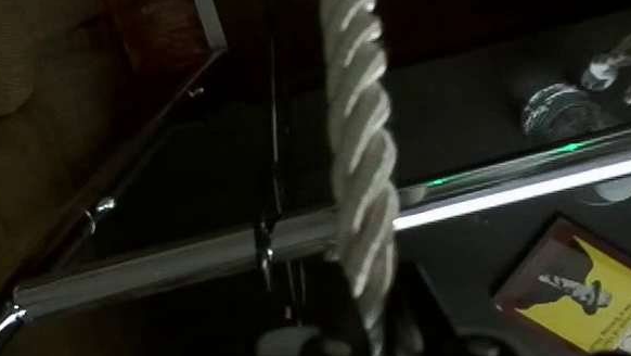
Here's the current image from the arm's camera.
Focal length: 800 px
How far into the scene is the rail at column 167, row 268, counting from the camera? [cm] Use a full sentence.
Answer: The z-distance from the camera to the rail at column 167, row 268 is 36 cm.
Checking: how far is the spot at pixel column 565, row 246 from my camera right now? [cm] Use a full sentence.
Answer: From the viewpoint of this photo, the spot at pixel column 565, row 246 is 78 cm away.
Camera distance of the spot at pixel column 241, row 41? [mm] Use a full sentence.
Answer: The camera sees the spot at pixel column 241, row 41 at a depth of 1110 mm.
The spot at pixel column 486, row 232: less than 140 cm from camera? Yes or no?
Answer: Yes
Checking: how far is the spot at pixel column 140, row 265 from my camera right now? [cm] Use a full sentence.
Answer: From the viewpoint of this photo, the spot at pixel column 140, row 265 is 37 cm away.
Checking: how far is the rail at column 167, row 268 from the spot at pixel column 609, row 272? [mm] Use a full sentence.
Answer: A string stretched from the rail at column 167, row 268 to the spot at pixel column 609, row 272 would measure 548 mm.
